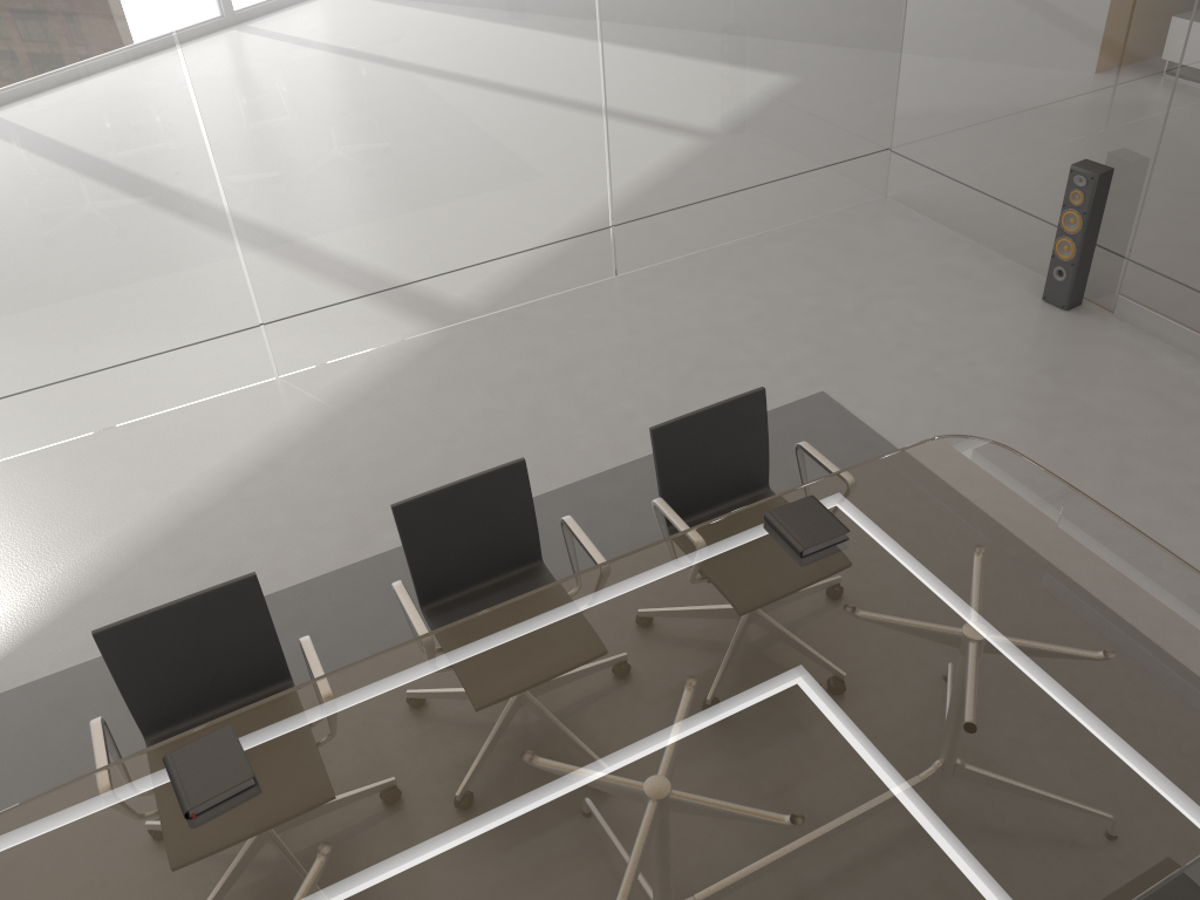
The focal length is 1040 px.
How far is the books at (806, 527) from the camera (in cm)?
288.2
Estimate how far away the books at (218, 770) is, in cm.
235.4
